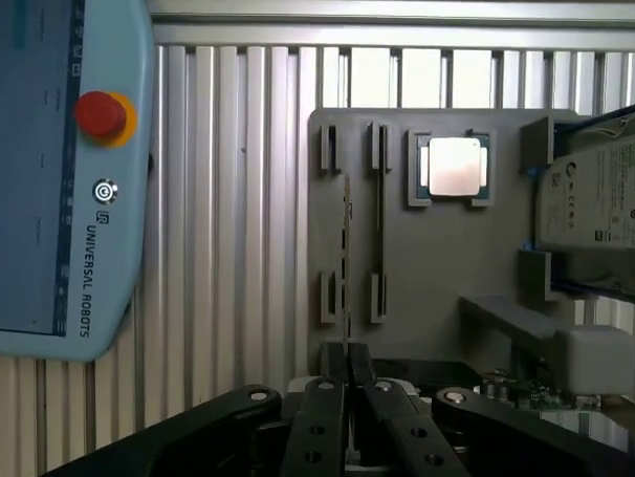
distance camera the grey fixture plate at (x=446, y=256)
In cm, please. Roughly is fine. Around 32cm.
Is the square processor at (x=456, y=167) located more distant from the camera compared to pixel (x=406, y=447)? Yes.
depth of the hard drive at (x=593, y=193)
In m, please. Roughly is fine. Around 0.25m.
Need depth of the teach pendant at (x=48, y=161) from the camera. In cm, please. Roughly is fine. Around 28cm.
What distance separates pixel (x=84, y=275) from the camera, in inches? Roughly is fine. Around 11in.
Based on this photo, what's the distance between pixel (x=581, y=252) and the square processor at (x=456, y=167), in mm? Around 98mm.
